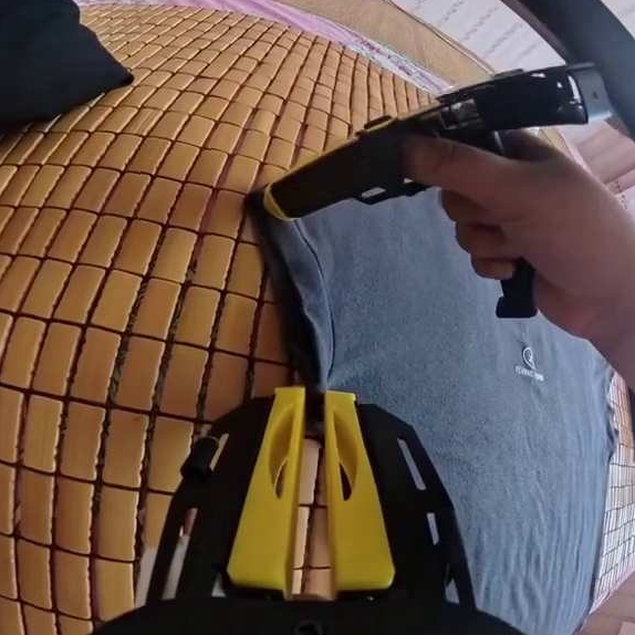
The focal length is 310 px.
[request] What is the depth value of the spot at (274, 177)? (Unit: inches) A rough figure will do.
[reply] 10
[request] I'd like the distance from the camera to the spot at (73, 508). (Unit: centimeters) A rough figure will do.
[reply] 12
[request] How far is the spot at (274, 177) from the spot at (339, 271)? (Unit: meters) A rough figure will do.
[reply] 0.10
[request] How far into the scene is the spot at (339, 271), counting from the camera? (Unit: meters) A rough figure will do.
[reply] 0.25
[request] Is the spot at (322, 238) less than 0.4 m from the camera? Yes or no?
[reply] yes
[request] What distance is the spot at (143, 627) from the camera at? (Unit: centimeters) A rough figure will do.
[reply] 3
